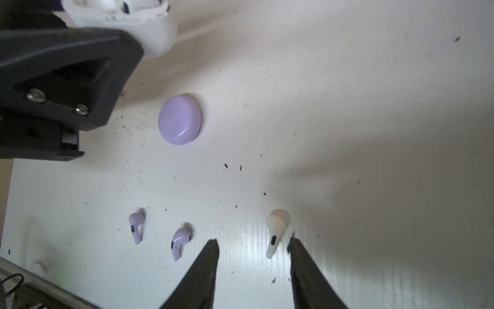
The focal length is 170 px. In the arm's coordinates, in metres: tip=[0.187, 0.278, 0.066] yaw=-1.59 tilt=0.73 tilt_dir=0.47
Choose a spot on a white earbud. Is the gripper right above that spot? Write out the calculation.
White earbud: at (275, 223)
Where the gripper would land: (273, 227)
Offset right in the image ≈ 0.002 m
Offset up in the image ≈ 0.003 m
Image right, in the arm's axes = (cos(yaw), sin(yaw)) = (cos(-1.59), sin(-1.59)) = (-0.019, -1.000)
Image up, in the arm's axes = (-sin(yaw), cos(yaw)) = (1.000, -0.019)
Move = offset right * image right + offset up * image up = 0.002 * (-0.019, -1.000) + 0.003 * (1.000, -0.019) = (0.003, -0.002) m
Goal = tip + move = (0.187, 0.278) + (0.003, -0.002) = (0.190, 0.276) m
Length of the move = sqrt(0.003^2 + (-0.002)^2) = 0.004 m
Lined up (within 0.02 m)? 0.004 < 0.02, so yes
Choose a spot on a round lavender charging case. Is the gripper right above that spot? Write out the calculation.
Round lavender charging case: at (179, 119)
Where the gripper would land: (273, 227)
Offset right in the image ≈ -0.091 m
Offset up in the image ≈ 0.090 m
Image right, in the arm's axes = (cos(yaw), sin(yaw)) = (cos(-1.59), sin(-1.59)) = (-0.019, -1.000)
Image up, in the arm's axes = (-sin(yaw), cos(yaw)) = (1.000, -0.019)
Move = offset right * image right + offset up * image up = -0.091 * (-0.019, -1.000) + 0.090 * (1.000, -0.019) = (0.092, 0.089) m
Goal = tip + move = (0.187, 0.278) + (0.092, 0.089) = (0.279, 0.367) m
Length of the move = sqrt(0.092^2 + 0.089^2) = 0.128 m
Lined up (within 0.02 m)? 0.128 >= 0.02, so no
